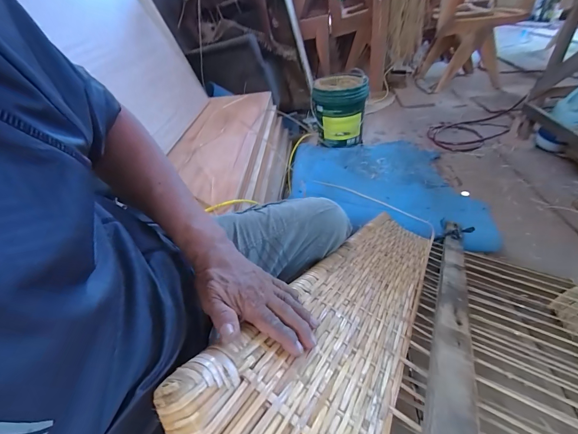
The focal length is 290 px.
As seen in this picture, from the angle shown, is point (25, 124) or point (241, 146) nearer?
point (25, 124)

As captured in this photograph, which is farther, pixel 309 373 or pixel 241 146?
pixel 241 146

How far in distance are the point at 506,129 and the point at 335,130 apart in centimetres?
99.2

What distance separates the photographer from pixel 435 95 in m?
2.294

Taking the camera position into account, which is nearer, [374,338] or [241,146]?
[374,338]

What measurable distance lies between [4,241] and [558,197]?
1.566 metres

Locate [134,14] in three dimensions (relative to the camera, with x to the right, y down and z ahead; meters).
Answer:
(-0.689, -0.899, 1.290)

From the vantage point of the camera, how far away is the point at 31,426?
0.164 meters

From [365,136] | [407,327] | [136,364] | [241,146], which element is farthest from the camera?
[365,136]

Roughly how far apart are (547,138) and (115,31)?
2.075 m

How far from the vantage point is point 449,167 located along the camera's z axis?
4.797 feet

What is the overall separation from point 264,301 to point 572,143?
1630 mm

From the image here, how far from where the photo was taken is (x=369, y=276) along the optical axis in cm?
53.0

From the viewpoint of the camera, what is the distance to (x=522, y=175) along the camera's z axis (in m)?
1.322

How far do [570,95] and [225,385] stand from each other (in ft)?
5.961

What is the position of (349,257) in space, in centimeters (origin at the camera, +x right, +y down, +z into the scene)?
(11.8, 8.0, 56.9)

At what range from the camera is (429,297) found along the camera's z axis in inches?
21.60

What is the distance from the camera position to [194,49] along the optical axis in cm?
165.5

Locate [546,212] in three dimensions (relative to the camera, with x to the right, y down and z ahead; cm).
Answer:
(96.4, -1.5, 108.5)

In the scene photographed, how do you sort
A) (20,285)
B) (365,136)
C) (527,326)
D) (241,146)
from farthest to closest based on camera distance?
(365,136)
(241,146)
(527,326)
(20,285)

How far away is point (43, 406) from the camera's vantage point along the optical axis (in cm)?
16.6

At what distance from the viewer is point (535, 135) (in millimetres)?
1494

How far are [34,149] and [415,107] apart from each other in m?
2.327
